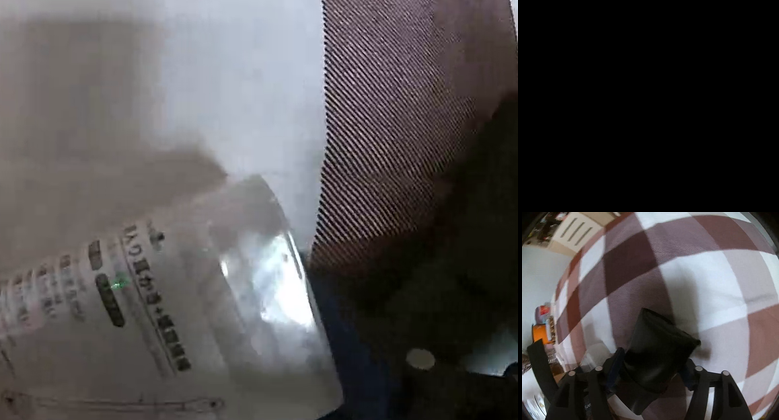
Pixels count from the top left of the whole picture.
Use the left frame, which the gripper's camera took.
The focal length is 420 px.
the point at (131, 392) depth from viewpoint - 3.3 inches
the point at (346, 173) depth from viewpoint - 5.2 inches
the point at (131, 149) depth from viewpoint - 4.4 inches
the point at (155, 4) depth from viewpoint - 4.3 inches
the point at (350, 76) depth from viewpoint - 5.1 inches
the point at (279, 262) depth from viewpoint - 3.5 inches
